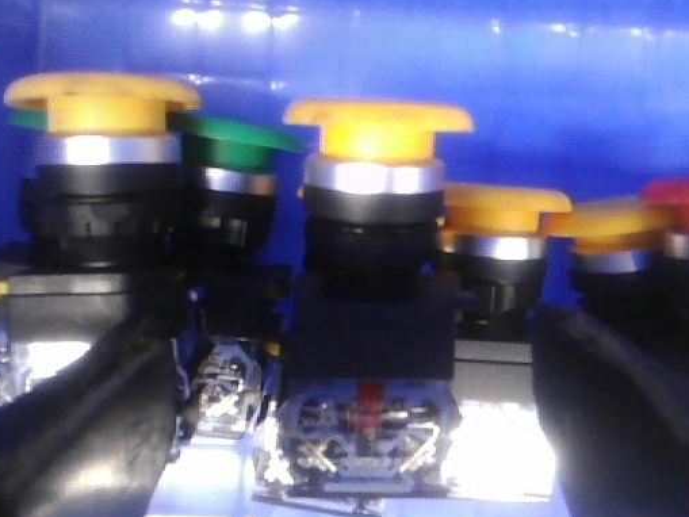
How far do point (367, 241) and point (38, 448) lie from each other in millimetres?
75

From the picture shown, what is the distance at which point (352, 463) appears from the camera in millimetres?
141

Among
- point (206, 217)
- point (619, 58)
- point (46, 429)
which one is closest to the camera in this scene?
point (46, 429)

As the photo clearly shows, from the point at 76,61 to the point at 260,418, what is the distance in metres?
0.114

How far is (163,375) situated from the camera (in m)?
0.105

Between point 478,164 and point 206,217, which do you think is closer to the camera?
point 206,217

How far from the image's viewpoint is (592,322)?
10.4 cm

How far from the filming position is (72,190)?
0.135 m

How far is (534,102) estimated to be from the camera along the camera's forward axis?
191 millimetres

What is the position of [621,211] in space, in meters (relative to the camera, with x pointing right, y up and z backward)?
(0.067, 0.011, -0.160)

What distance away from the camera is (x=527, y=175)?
0.192 m

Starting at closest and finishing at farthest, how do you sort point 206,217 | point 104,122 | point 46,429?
point 46,429 → point 104,122 → point 206,217

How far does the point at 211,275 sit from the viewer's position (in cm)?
16.3

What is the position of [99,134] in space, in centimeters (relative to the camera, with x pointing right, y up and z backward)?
(-4.9, 2.5, -13.3)

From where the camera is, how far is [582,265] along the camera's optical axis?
0.171m

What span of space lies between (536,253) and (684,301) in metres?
0.034

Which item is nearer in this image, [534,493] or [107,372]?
[107,372]

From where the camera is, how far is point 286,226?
7.46 inches

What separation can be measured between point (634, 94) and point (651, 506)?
0.142 metres

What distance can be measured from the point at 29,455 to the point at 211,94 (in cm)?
14.0

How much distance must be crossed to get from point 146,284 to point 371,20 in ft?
0.343

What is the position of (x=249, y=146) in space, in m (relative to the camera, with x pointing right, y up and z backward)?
(-0.023, 0.027, -0.162)

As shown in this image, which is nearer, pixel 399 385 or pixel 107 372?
pixel 107 372
